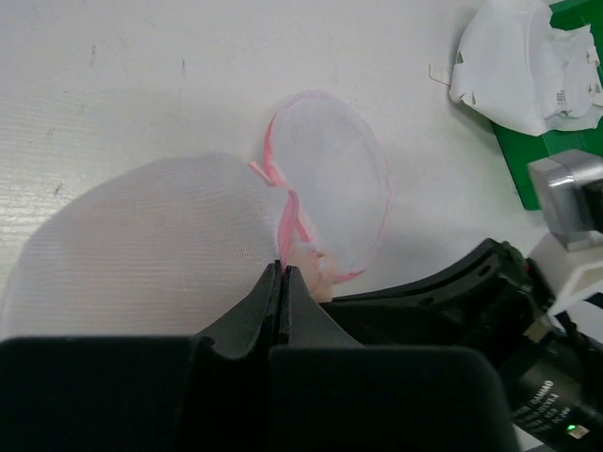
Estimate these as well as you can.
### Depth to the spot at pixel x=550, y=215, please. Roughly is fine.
roughly 7 inches

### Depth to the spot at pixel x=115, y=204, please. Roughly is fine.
roughly 10 inches

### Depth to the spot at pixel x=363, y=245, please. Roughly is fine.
roughly 14 inches

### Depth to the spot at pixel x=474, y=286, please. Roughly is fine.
roughly 7 inches

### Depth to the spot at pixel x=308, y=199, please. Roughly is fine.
roughly 13 inches

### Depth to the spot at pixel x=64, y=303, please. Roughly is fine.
roughly 10 inches

